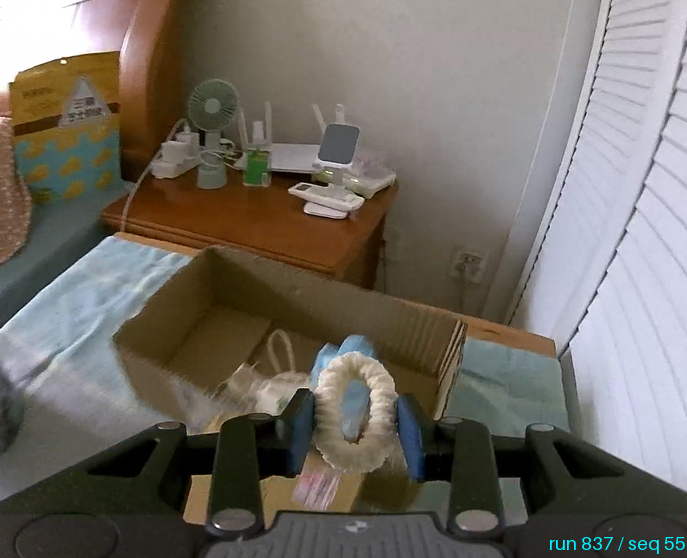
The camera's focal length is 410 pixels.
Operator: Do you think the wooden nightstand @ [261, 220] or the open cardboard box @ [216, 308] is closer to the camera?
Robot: That would be the open cardboard box.
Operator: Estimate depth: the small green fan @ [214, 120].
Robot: Estimated at 72.0 cm.
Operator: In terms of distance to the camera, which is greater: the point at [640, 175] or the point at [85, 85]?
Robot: It would be the point at [85, 85].
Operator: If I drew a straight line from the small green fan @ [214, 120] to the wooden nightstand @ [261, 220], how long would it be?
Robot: Roughly 23.6 cm.
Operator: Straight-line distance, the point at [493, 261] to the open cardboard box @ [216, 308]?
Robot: Looks like 74.4 cm.
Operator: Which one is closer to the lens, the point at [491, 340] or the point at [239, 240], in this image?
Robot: It looks like the point at [491, 340] is nearer.
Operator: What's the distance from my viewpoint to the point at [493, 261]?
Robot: Close to 94.4 cm.
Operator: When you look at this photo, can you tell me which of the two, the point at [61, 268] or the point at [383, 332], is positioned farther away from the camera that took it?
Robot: I think the point at [61, 268].
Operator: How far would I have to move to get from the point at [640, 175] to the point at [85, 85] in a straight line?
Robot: Roughly 92.2 cm.
